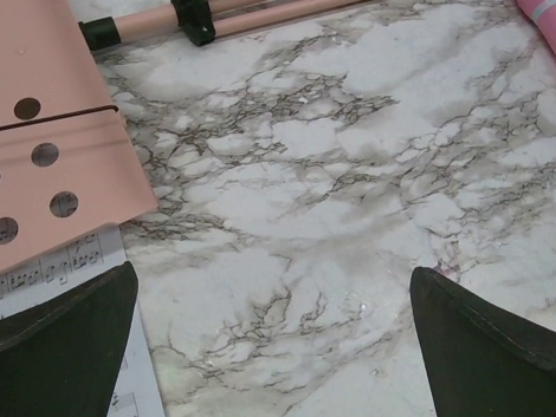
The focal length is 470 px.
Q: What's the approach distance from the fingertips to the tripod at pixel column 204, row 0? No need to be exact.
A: About 0.34 meters.
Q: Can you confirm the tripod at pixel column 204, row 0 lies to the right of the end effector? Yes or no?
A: no
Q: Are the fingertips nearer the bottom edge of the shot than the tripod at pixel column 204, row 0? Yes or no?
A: Yes.
